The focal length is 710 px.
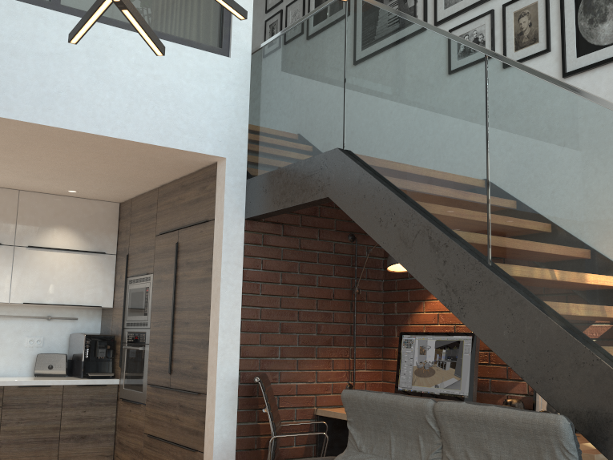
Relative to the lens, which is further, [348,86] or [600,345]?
[348,86]

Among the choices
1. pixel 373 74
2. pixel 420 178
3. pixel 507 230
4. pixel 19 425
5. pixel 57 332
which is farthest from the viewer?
pixel 57 332

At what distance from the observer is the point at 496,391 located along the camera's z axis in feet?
14.3

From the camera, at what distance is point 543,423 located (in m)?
2.44

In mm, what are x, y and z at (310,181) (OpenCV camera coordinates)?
(24, -282, 4135)

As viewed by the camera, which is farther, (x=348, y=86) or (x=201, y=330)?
(x=201, y=330)

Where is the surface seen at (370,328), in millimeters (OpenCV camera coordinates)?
(474, 731, 5248)

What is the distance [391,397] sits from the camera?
3.12 meters

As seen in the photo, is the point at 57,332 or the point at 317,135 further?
the point at 57,332

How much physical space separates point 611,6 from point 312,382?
3009mm

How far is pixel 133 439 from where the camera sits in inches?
220

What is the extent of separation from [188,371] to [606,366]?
3092mm

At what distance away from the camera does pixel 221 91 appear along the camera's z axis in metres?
4.78

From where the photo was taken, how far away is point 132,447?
18.3ft

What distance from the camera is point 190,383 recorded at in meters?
4.83

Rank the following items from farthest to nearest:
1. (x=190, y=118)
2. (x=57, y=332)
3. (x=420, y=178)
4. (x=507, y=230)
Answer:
(x=57, y=332) > (x=190, y=118) > (x=420, y=178) > (x=507, y=230)

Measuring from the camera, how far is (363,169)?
12.2 ft

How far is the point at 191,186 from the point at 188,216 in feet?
0.73

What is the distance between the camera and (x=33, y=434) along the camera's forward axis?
5.58 m

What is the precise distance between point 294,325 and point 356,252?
0.73 m

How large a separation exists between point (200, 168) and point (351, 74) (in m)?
1.54

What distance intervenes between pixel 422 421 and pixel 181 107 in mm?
2617

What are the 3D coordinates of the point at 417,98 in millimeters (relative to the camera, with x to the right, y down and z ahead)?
(547, -648, 3482)
